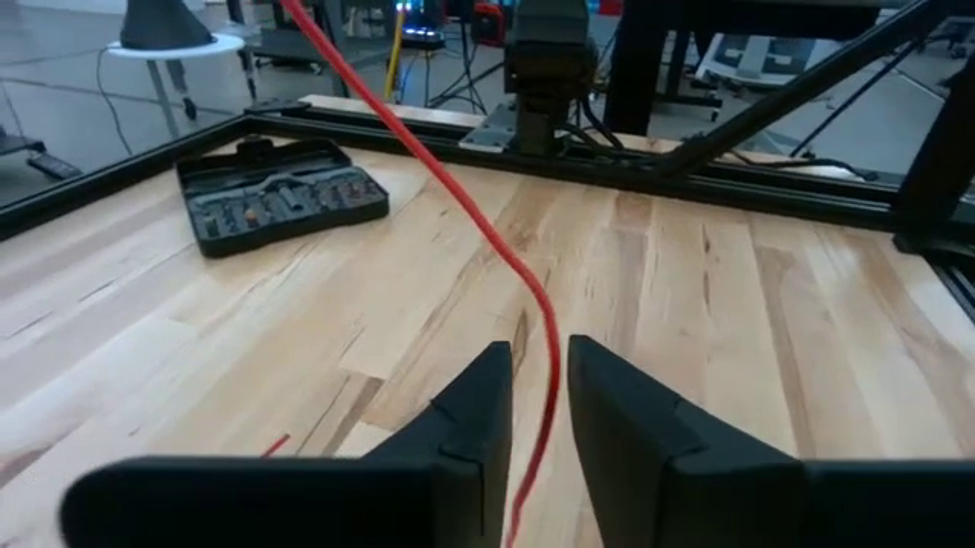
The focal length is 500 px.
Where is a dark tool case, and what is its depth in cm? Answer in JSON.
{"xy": [279, 189], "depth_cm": 44.4}
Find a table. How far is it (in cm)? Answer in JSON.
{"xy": [792, 350], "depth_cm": 31.6}
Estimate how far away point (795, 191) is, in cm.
47.9
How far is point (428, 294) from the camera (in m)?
0.355
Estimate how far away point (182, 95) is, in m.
2.925
